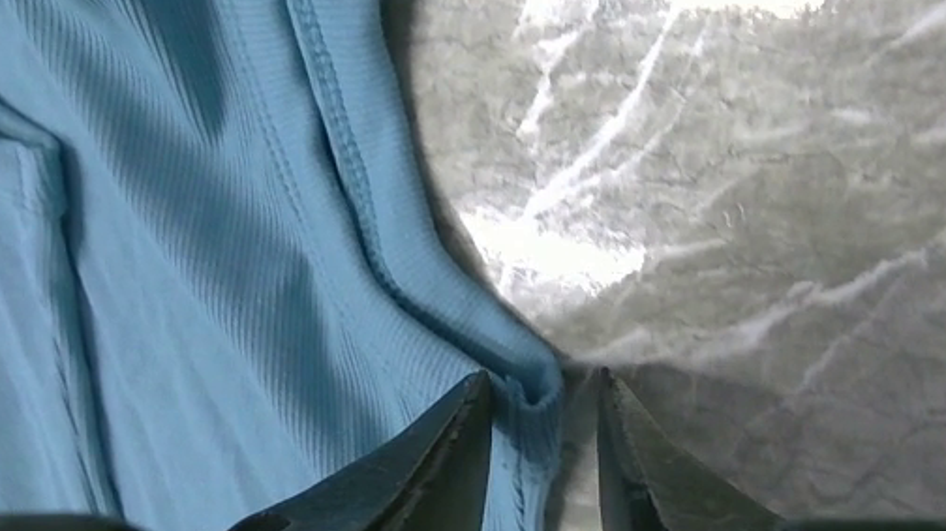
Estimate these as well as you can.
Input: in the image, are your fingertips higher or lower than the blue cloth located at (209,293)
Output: lower
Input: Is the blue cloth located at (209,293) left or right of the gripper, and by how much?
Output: 82 millimetres left
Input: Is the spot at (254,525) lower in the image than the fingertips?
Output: yes
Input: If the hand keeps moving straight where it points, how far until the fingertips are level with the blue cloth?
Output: 34 millimetres
